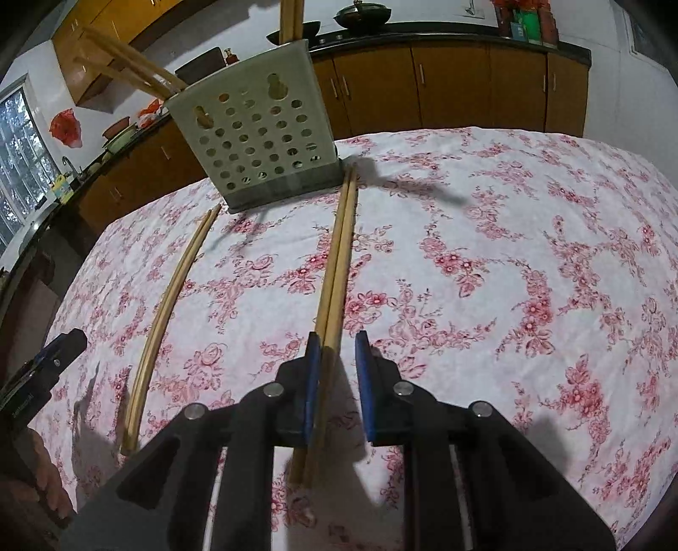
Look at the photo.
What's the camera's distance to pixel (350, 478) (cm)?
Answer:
about 9.5 centimetres
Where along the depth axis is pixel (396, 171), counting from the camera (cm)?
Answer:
about 24.0 centimetres
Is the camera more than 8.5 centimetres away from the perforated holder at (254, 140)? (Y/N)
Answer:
Y
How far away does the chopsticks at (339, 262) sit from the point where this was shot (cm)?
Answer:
about 17.5 centimetres
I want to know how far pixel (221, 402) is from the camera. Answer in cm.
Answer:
about 13.3 centimetres
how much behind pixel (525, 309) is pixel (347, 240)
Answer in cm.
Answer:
about 6.5 centimetres
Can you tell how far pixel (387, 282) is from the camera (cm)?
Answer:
about 16.0 centimetres
